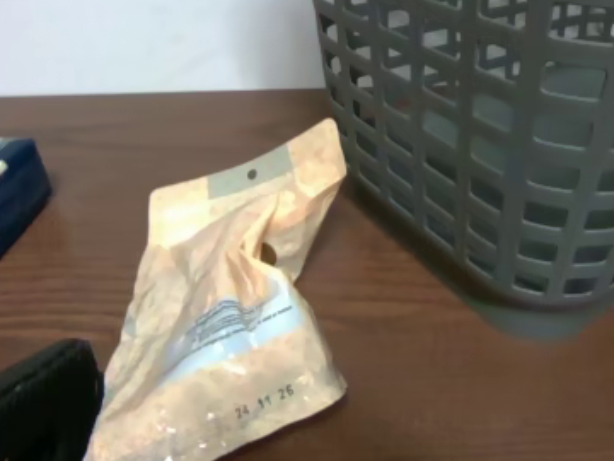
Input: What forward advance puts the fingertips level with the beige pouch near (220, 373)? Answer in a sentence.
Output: In the pointing direction, the distance still to close between the jaws and the beige pouch near (220, 373) is 0.110 m.
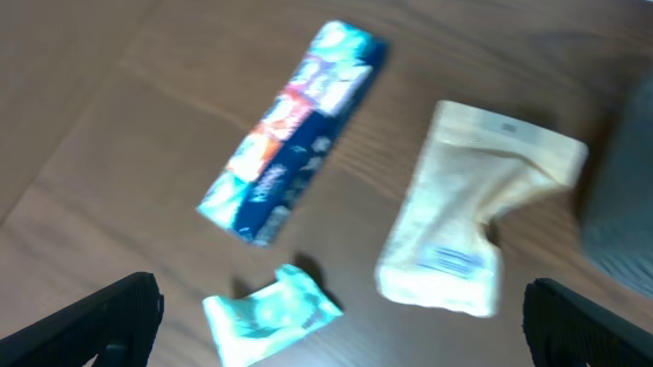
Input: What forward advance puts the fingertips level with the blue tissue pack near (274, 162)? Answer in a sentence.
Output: In the pointing direction, the distance still to close between the jaws and the blue tissue pack near (274, 162) is 0.289 m.
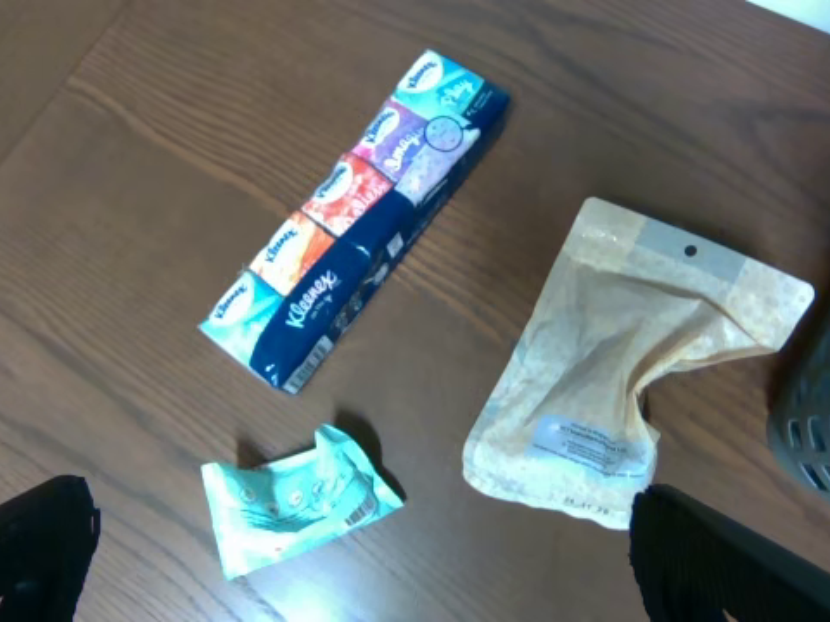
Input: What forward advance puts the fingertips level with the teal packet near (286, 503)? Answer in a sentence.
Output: In the pointing direction, the distance still to close between the jaws and the teal packet near (286, 503) is 0.213 m.
